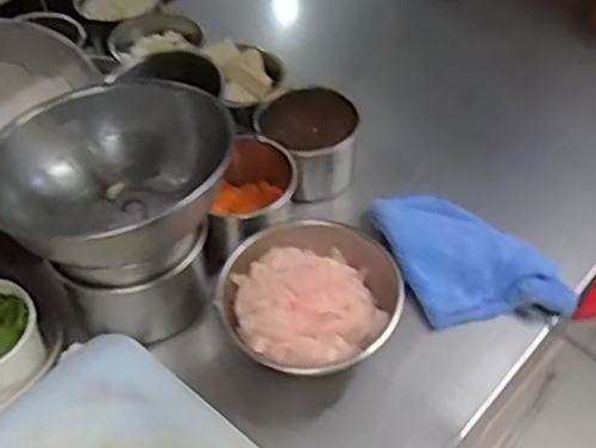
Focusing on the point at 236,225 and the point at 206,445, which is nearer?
the point at 206,445

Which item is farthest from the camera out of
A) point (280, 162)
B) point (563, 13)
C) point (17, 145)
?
point (563, 13)

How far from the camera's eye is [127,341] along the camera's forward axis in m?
0.693

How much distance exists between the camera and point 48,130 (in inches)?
26.23

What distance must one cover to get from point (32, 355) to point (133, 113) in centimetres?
25.1

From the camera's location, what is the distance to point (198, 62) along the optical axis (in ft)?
2.612

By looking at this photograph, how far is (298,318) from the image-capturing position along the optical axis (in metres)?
0.641

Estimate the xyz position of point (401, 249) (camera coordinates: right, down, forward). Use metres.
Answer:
(0.110, 0.027, 0.768)

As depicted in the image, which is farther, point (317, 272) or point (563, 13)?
point (563, 13)

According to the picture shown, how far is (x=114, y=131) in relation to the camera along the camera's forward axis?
67.3 centimetres

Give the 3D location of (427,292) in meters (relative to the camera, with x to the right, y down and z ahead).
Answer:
(0.133, 0.070, 0.744)

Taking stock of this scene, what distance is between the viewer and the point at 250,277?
69.8cm

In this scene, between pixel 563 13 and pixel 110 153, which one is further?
pixel 563 13

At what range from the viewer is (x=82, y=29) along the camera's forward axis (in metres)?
0.933

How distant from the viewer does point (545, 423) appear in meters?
1.366

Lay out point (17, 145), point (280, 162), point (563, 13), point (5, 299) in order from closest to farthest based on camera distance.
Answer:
point (17, 145), point (5, 299), point (280, 162), point (563, 13)

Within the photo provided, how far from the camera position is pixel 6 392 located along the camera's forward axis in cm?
67.5

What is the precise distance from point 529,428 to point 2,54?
111.0 cm

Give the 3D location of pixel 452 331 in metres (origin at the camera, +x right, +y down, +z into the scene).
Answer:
(0.156, 0.109, 0.731)

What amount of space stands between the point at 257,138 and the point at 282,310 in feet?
0.748

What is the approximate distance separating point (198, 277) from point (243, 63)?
0.269 m

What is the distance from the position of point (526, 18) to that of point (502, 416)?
2.409ft

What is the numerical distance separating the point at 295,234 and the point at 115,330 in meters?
0.204
